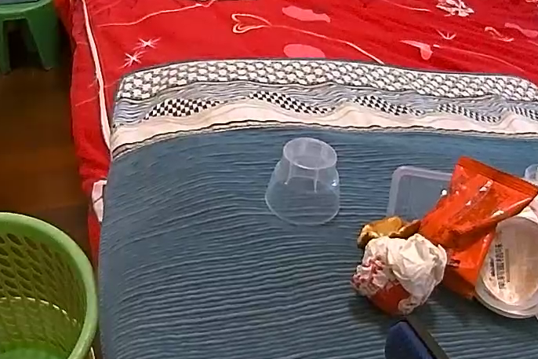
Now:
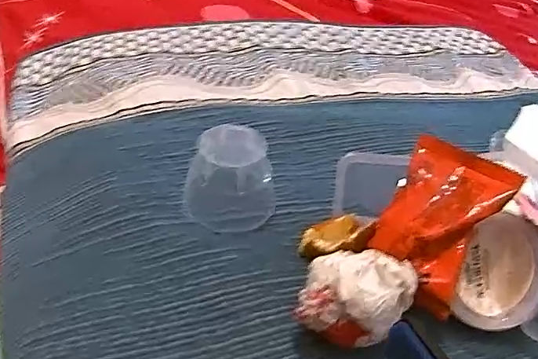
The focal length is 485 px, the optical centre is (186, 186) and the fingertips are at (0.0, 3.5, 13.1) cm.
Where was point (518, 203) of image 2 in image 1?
[534, 210]
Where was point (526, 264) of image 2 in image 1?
out of view
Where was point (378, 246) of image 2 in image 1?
[420, 234]
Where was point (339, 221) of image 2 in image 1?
[390, 220]
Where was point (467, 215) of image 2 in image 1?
[492, 216]
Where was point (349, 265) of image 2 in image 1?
[396, 243]
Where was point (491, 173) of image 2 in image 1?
[514, 185]
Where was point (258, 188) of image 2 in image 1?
[328, 191]
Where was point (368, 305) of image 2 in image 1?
[408, 270]
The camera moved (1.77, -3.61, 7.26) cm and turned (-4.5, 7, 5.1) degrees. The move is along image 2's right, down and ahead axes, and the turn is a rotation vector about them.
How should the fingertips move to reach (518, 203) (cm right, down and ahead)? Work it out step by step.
Match in image 1: (534, 210)
Lens distortion: too large to triangulate
Estimated depth: about 23.1 cm
Right of the camera: about 19.1 cm
Down from the camera: about 1.0 cm
From the fingertips = (right, down, depth) - fingertips = (19.1, 1.0, 23.1) - (0.0, 3.5, 13.1) = (19.1, -2.5, 10.0) cm
Between the fingers? no
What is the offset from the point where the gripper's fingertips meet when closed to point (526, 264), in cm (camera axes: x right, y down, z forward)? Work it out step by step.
Match in image 1: out of view, so can't triangulate
Estimated depth: about 23.1 cm
Right of the camera: about 20.0 cm
Down from the camera: about 4.6 cm
From the fingertips = (right, down, depth) - fingertips = (20.0, 4.6, 23.1) - (0.0, 3.5, 13.1) = (20.0, 1.1, 10.0) cm
Between the fingers? no
